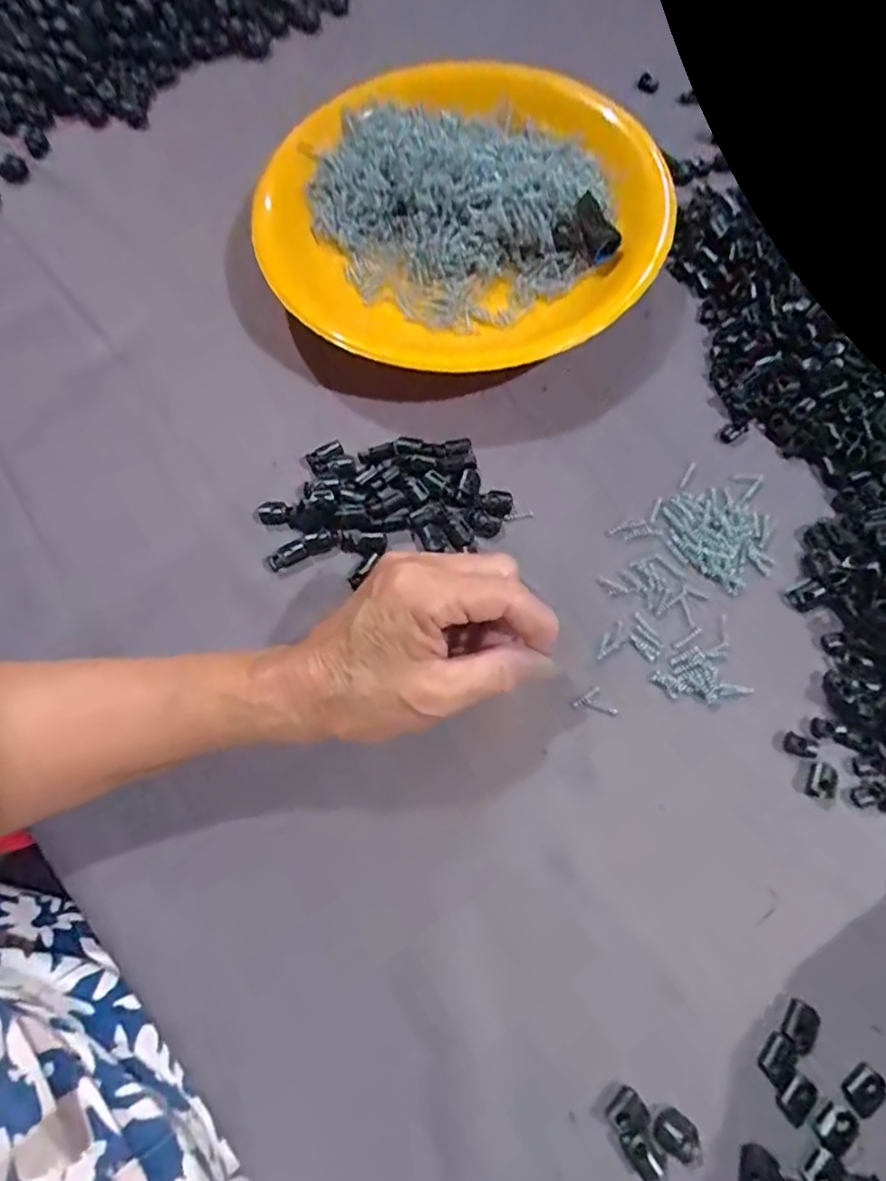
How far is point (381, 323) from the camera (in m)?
0.38
